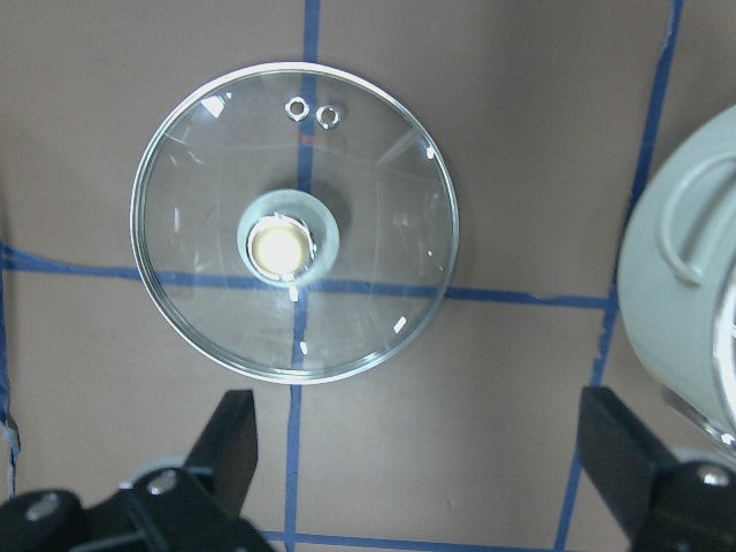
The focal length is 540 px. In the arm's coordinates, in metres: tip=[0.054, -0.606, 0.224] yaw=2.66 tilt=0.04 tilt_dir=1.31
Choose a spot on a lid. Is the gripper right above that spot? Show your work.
Lid: pixel (374, 247)
Going straight down, the gripper lands at: (397, 246)
Error right in the picture ~ -0.018 m
Error up in the picture ~ 0.000 m
Picture right, in the arm's axes = (cos(yaw), sin(yaw)) = (cos(2.66), sin(2.66)) = (-0.886, 0.463)
Picture up, in the arm's axes = (-sin(yaw), cos(yaw)) = (-0.463, -0.886)
Move = error right * picture right + error up * picture up = -0.018 * (-0.886, 0.463) + 0.000 * (-0.463, -0.886) = (0.016, -0.008) m
Target = tip + move = (0.054, -0.606) + (0.016, -0.008) = (0.070, -0.614) m
Length of the move = sqrt(0.016**2 + (-0.008)**2) = 0.018 m
Lined up (within 0.02 m)? 0.018 < 0.02, so yes
